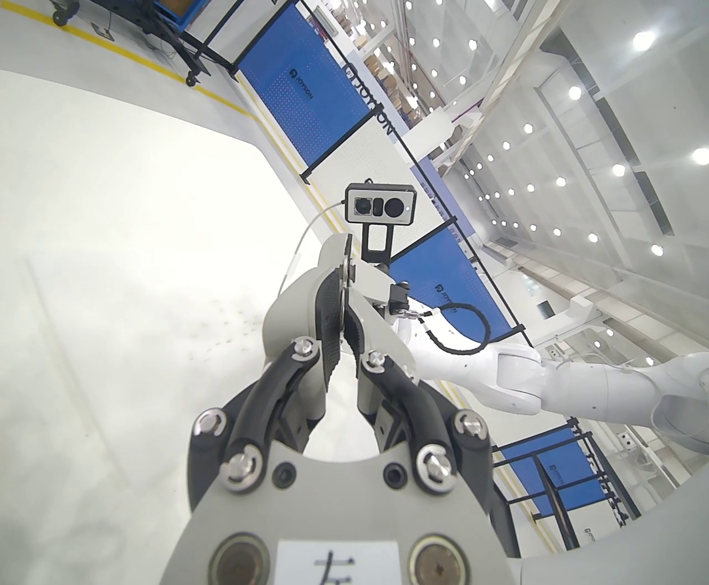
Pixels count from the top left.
Looking at this photo, what's the depth of the point at (194,141)? Measure in centimetres. Round it. Format: JSON
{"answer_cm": 46}
What is the direct line distance between the point at (540,77) and the point at (400,253)? Measure in centimetres. Round it. Format: JSON
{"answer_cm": 521}
Can you tell how far the point at (311,213) is from the camera? Measure in centimetres. Round it. Format: JSON
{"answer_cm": 286}
What distance is the point at (487,240) from the camera at? Measure in centimetres. Round it. Format: JSON
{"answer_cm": 748}
From where this photo was taken, how far away is the point at (540,77)? Measure in centimetres. Round it. Format: JSON
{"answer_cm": 481}
700 centimetres: is the point at (400,253) farther than that from the camera? Format: JSON
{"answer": false}
Give me the range from the camera to the point at (509,194). Measure in centimetres. Round it. Format: JSON
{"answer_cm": 692}
What depth does the camera see the point at (381,173) at? Measure in centimetres. Round it. Format: JSON
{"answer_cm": 293}
